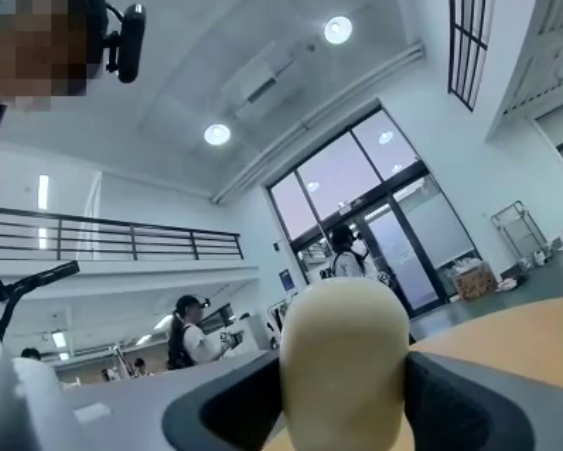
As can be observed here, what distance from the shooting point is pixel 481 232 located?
88.52 inches

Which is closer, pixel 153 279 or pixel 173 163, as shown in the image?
pixel 153 279

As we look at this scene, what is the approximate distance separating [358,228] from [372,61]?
338.1 cm

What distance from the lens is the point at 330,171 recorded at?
427.8 cm

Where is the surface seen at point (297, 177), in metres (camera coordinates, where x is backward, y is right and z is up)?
(-4.706, 0.332, 1.059)

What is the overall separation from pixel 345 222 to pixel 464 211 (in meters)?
2.133

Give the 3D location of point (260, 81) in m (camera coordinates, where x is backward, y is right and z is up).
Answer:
(-3.167, -0.428, 2.252)

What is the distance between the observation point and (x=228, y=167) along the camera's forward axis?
515.7 cm

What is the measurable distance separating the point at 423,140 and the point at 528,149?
1.790 m

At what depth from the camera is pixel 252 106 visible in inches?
154.21

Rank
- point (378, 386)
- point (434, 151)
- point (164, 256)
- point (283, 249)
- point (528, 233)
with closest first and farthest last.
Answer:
point (378, 386)
point (528, 233)
point (434, 151)
point (164, 256)
point (283, 249)

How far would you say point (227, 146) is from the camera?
4846mm

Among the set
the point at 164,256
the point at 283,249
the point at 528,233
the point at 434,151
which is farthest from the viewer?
the point at 283,249

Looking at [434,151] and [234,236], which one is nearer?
[434,151]

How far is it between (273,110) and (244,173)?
4.694 feet

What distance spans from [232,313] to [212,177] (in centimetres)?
327.1

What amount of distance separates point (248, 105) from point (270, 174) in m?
1.490

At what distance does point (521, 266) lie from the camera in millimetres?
1667

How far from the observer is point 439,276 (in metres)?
2.752

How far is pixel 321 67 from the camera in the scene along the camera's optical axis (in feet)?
11.918

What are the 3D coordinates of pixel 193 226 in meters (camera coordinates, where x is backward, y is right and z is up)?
(-4.387, -1.778, -0.009)

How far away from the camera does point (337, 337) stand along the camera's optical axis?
0.238 feet

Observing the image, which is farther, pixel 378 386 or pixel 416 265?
pixel 416 265
